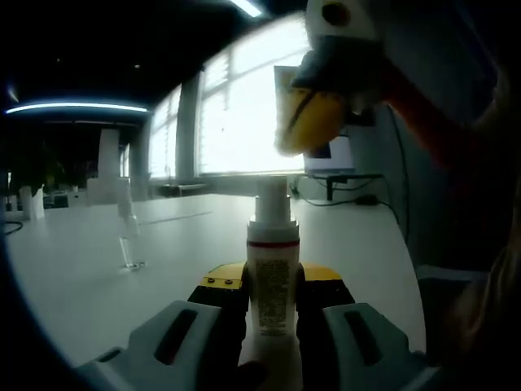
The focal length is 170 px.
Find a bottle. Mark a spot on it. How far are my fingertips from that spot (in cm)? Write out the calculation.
Where the fingertips would meet: pixel (261, 256), depth: about 12.4 cm
Bottle: pixel (273, 244), depth: about 8.4 cm
Forward = object depth - fingertip depth = 8.4 - 12.4 = -4.0 cm
Right of the fingertips: about 0.7 cm
Down from the fingertips: about -2.3 cm
Distance = sqrt(forward^2 + right^2 + down^2) = sqrt((-4.0)^2 + 0.7^2 + (-2.3)^2) = 4.7 cm
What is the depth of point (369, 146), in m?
0.933
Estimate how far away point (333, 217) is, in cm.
45.0
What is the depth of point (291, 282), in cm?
8.7
